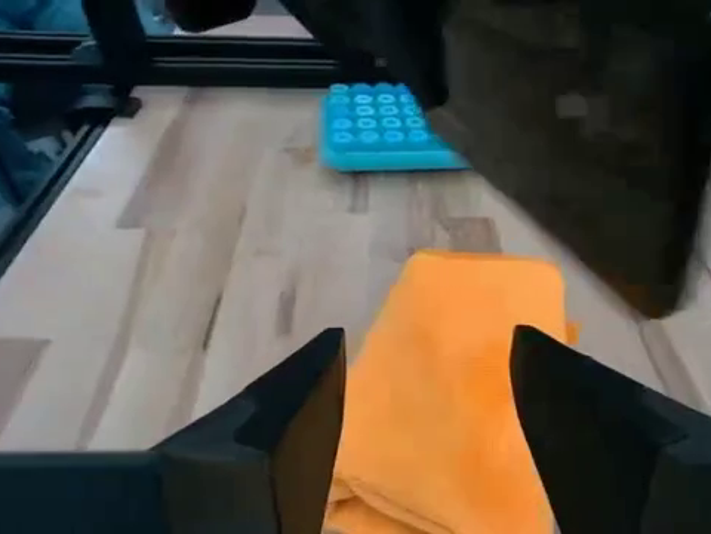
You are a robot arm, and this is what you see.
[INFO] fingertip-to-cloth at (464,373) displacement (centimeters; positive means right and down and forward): (3, 8, 11)
